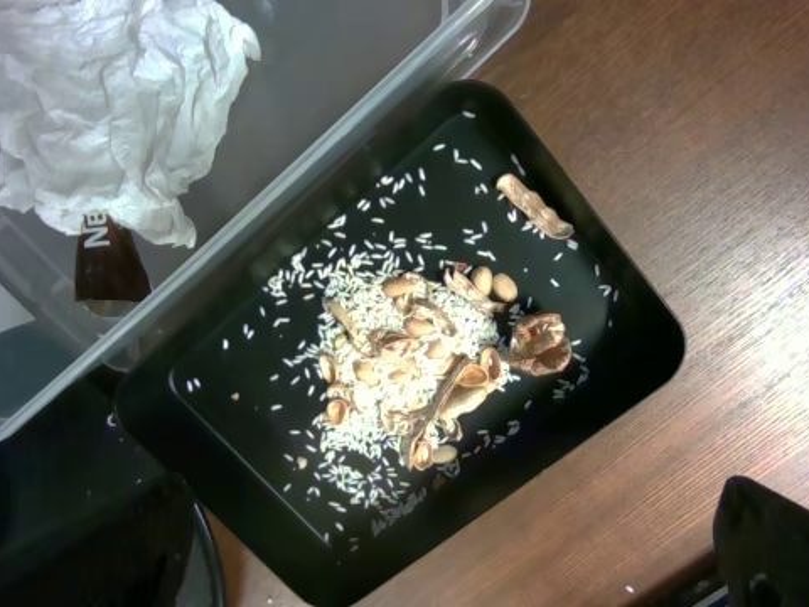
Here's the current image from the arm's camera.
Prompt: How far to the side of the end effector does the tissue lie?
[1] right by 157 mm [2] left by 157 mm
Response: 2

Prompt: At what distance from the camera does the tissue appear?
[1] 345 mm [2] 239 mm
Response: 2

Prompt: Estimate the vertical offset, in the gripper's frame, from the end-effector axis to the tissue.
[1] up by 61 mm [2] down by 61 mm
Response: 1

